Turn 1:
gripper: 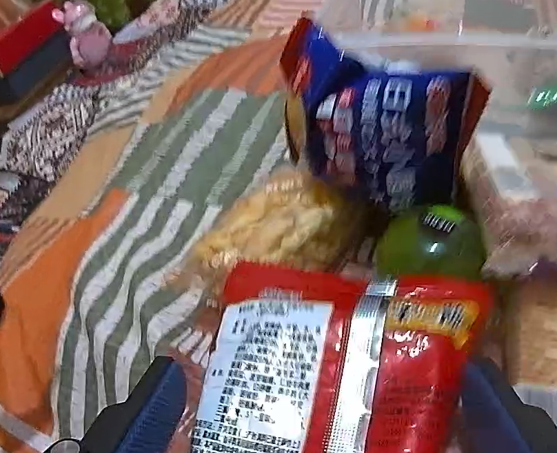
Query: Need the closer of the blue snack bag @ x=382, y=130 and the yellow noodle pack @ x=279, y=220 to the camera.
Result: The blue snack bag
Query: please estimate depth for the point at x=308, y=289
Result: 11.8 centimeters
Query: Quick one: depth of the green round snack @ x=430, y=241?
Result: 12.7 centimeters
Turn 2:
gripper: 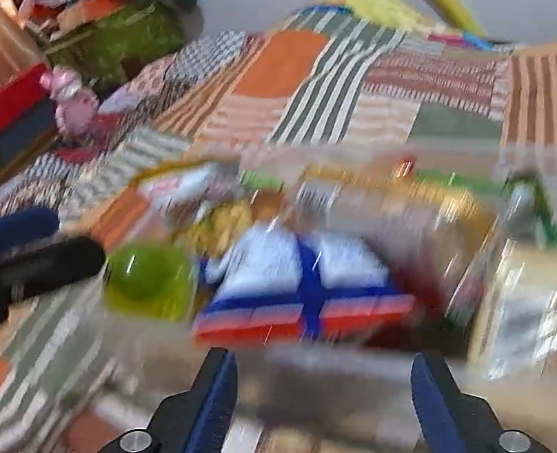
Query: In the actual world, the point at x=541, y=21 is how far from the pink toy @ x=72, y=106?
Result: 150.4 centimeters
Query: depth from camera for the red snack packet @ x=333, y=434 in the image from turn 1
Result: 9.1 centimeters
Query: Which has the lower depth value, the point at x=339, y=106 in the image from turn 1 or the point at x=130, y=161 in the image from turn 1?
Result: The point at x=339, y=106 in the image from turn 1
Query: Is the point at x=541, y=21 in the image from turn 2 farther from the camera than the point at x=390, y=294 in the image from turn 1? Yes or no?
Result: Yes
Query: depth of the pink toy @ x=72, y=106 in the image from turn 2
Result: 101.7 centimeters
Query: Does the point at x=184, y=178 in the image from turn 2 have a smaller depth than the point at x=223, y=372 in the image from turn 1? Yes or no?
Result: No
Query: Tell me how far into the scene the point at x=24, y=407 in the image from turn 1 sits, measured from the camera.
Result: 20.9 centimeters
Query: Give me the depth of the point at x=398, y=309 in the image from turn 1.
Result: 10.4 centimeters
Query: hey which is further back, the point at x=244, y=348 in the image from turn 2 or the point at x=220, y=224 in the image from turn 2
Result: The point at x=220, y=224 in the image from turn 2
